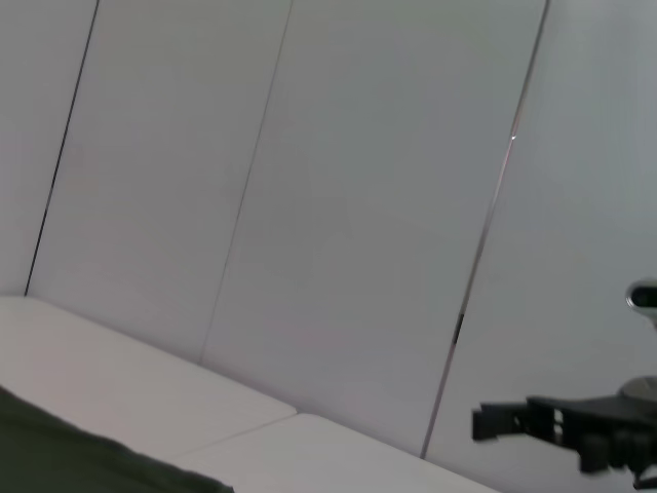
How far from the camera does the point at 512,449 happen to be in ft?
2.539

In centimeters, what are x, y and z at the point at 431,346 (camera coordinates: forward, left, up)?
(82.5, -14.5, -12.7)

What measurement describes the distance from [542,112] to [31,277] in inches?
35.03

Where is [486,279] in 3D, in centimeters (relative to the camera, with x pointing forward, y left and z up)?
(80.0, -21.0, -3.7)

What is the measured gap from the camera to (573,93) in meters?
0.775

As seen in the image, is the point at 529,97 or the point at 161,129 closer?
the point at 529,97

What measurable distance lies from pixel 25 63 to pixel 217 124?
0.324 m

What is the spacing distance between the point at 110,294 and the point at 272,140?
387 millimetres

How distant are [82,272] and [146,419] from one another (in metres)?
0.466

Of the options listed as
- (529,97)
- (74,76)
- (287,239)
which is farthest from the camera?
(74,76)

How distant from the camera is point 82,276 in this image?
1085 mm

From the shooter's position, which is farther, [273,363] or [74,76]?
[74,76]

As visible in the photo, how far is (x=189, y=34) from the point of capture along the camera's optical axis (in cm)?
102.6

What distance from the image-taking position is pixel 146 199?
1.041 m

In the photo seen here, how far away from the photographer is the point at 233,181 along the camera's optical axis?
3.203ft

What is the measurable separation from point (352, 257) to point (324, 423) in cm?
23.2

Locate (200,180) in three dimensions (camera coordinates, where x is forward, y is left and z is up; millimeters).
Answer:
(1002, 193, 113)

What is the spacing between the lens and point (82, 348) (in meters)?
0.899

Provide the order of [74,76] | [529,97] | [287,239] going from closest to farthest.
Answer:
[529,97] → [287,239] → [74,76]

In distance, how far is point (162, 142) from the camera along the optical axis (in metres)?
1.034

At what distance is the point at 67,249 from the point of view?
3.608ft

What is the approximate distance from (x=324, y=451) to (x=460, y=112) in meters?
0.467

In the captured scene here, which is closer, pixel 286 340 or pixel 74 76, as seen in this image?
pixel 286 340
